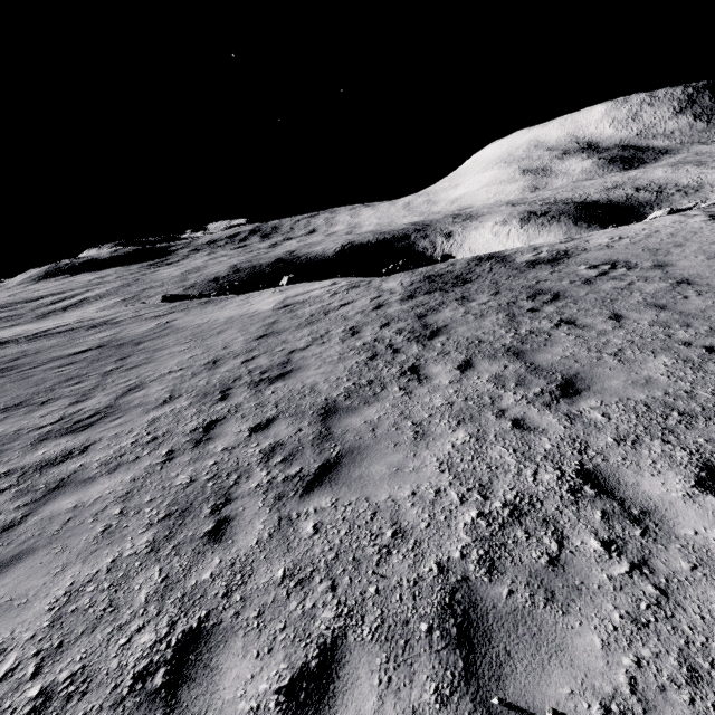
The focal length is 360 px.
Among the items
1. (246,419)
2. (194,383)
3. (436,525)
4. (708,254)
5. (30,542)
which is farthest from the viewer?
(708,254)

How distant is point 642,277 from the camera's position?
10.8 metres

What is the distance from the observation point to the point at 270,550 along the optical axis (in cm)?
360

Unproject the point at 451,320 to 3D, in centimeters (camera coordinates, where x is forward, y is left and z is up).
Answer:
(1029, -272, 108)

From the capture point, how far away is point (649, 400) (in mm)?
5078

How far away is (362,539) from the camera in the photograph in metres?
3.58

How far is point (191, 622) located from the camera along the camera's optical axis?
298 centimetres

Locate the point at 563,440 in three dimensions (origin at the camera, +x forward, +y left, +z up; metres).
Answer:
(4.57, -2.64, -1.06)

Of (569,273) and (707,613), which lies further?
(569,273)

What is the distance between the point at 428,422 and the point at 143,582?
4.00m

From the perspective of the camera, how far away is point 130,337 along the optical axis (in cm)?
1557

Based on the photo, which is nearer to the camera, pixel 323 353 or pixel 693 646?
pixel 693 646

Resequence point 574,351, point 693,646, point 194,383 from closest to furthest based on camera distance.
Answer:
point 693,646 < point 574,351 < point 194,383

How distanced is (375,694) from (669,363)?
21.8 feet

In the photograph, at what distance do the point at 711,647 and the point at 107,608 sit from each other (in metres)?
4.63

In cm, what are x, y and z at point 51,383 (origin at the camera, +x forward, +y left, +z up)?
(1049, 897, -77)

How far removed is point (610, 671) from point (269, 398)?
615 centimetres

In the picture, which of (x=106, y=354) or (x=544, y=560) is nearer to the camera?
(x=544, y=560)

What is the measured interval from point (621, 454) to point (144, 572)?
5310 millimetres

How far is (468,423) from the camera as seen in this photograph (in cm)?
536

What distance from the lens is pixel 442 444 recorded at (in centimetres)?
498

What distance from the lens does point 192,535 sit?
3.95 meters

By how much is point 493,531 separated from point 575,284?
34.6 feet
